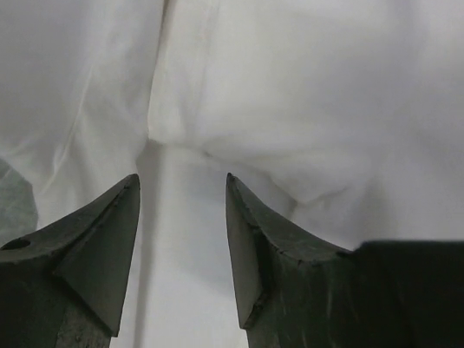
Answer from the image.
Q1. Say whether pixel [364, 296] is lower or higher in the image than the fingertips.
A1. Lower.

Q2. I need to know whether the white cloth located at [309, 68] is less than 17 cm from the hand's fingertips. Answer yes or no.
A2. Yes.

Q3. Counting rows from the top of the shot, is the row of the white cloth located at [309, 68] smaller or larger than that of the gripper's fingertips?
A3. Smaller.

